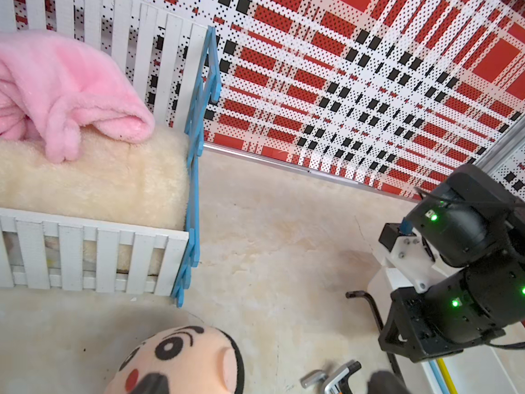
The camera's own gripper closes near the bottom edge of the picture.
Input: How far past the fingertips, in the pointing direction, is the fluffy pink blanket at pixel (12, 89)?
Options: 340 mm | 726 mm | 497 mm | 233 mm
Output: 233 mm
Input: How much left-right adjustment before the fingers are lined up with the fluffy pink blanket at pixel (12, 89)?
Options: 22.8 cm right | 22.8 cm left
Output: 22.8 cm left
